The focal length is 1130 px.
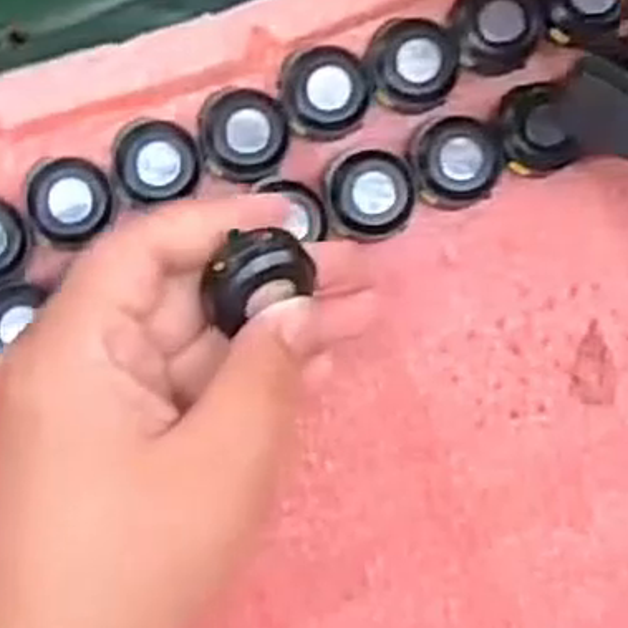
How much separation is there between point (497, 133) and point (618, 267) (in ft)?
0.206

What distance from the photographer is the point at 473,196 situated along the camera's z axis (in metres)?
0.383

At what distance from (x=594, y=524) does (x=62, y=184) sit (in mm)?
209

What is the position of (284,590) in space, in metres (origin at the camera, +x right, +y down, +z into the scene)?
(-0.010, 0.091, 0.366)

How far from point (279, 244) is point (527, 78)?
0.142 meters

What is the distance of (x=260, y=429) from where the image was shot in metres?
0.261

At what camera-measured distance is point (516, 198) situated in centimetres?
39.6

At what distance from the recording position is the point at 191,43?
37.3 centimetres

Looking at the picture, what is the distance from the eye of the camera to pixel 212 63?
372 mm

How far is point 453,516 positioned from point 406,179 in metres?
0.112

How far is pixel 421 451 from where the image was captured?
380mm

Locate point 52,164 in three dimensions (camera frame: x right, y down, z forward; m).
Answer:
(-0.084, -0.048, 0.360)

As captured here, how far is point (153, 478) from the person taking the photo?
25.1 centimetres

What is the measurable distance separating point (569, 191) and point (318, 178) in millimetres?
87

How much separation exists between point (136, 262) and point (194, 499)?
57mm

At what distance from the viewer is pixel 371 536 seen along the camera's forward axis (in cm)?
37.4

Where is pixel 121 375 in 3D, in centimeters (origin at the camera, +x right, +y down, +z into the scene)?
(-4.4, 1.4, 25.4)

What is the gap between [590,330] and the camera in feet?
1.295
